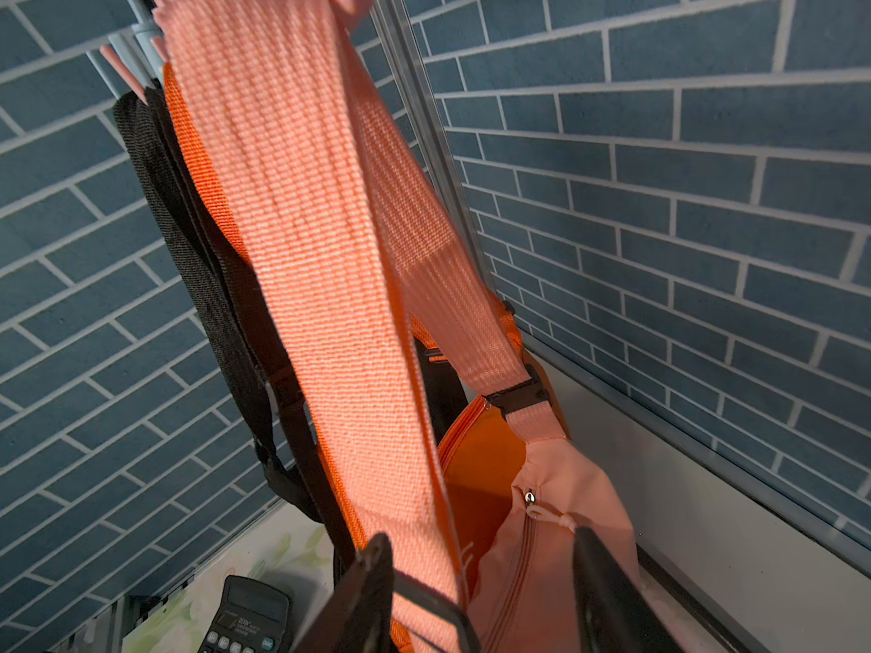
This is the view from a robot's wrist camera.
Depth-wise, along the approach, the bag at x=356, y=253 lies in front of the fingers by 0.9 in.
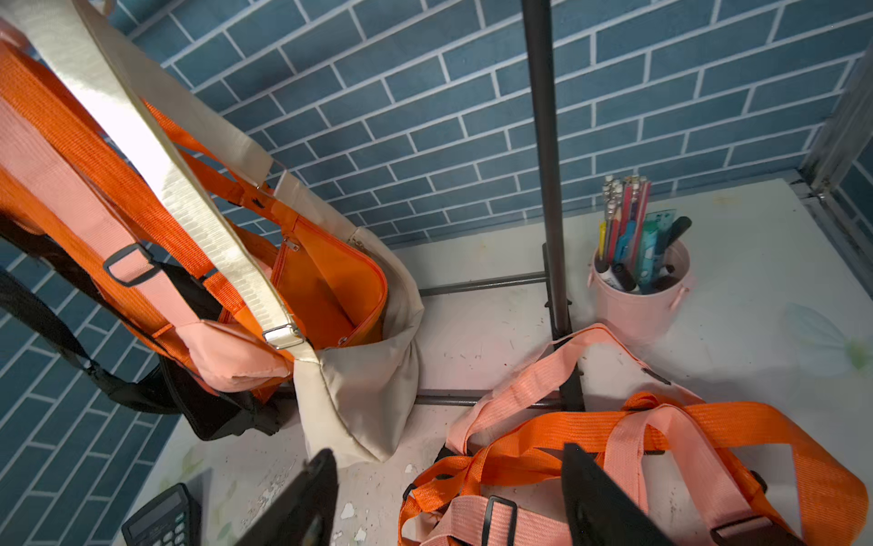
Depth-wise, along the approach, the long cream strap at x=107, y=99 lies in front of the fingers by 5.9 in.
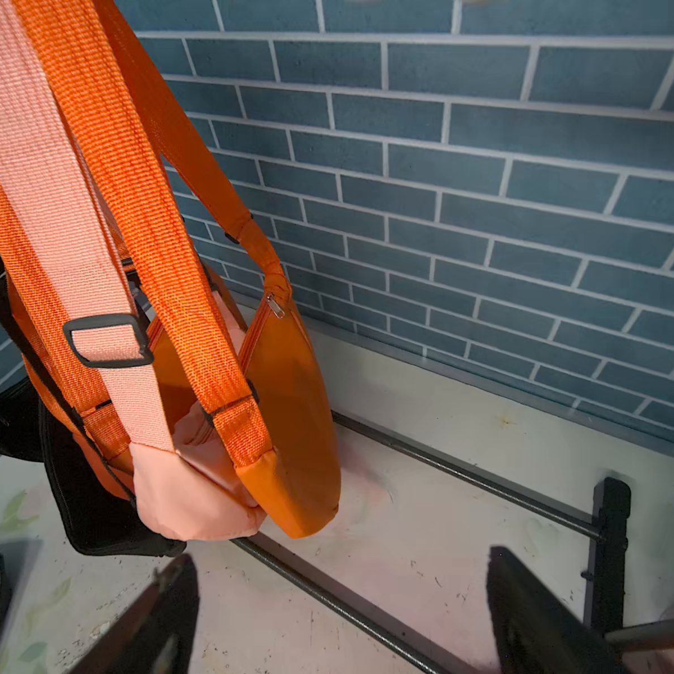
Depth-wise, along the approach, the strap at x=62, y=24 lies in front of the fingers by 4.4 in.
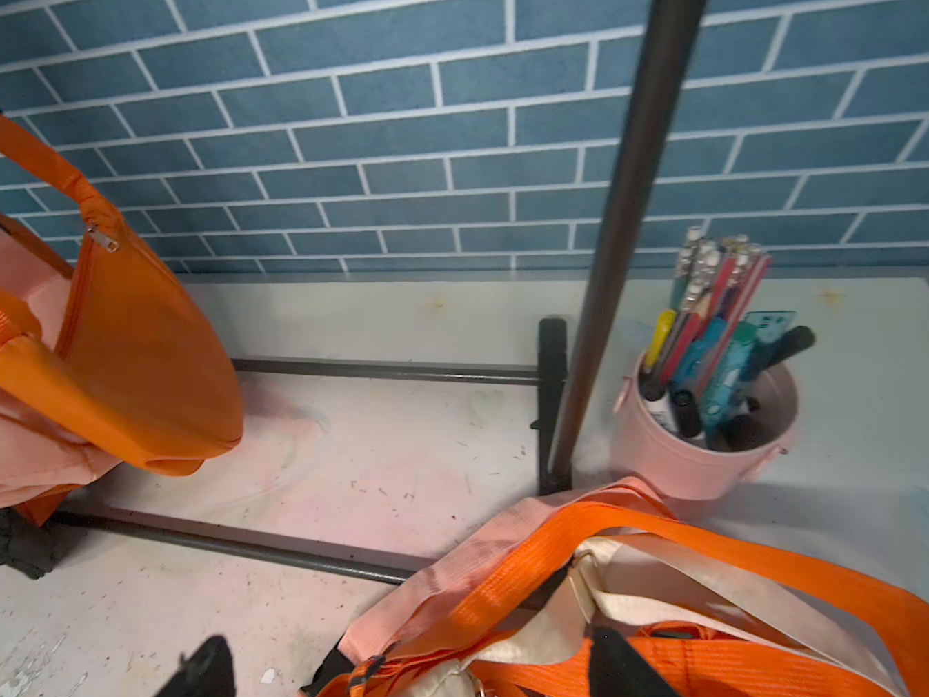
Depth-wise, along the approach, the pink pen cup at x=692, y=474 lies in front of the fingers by 7.5 in.
